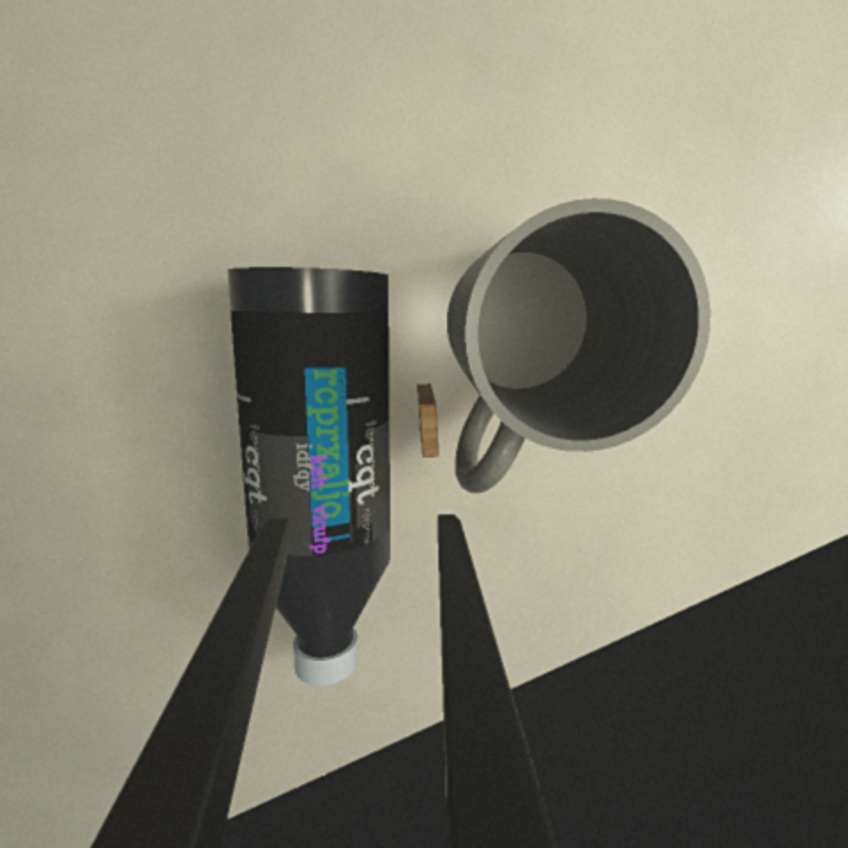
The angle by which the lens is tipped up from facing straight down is 13 deg.
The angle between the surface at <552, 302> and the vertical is 90 deg.
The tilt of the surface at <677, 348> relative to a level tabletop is 90 deg.
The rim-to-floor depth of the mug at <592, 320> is 95 millimeters.
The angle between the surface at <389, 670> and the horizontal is 0 deg.
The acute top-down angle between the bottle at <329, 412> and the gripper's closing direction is 88 deg.
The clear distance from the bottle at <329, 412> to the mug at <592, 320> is 25 millimeters.
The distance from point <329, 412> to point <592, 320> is 130 millimeters.
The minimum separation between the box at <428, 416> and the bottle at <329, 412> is 12 millimeters.
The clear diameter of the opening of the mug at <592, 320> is 66 millimeters.
